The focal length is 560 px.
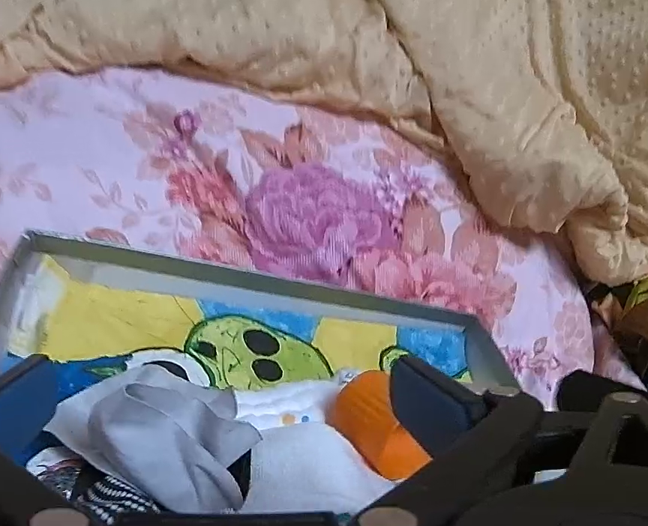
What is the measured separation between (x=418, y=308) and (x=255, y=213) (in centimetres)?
15.3

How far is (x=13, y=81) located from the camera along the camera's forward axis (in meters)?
0.417

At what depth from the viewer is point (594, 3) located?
662 millimetres

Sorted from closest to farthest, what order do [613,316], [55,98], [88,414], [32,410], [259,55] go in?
1. [32,410]
2. [88,414]
3. [55,98]
4. [259,55]
5. [613,316]

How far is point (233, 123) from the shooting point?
464mm

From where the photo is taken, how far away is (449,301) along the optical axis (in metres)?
0.489

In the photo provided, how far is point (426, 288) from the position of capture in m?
0.483

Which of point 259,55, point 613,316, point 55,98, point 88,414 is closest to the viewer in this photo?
point 88,414

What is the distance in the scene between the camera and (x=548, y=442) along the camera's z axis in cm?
9.5

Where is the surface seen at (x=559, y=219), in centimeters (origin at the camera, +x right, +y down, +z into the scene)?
(22.4, -3.7, 49.8)

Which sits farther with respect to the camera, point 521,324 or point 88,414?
point 521,324

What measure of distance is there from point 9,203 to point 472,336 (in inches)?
15.03

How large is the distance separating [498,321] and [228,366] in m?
0.263

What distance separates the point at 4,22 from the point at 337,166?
0.340 meters

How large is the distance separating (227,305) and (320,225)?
0.112 metres

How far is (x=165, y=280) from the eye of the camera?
1.223 feet

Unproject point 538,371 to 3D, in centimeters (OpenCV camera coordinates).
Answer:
(20.3, 10.1, 49.3)

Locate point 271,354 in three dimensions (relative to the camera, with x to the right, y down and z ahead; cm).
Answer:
(-3.5, 6.3, 37.9)

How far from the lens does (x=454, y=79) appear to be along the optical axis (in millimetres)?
521

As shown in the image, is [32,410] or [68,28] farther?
[68,28]

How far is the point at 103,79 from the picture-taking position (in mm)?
446

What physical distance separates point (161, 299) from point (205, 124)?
0.163m
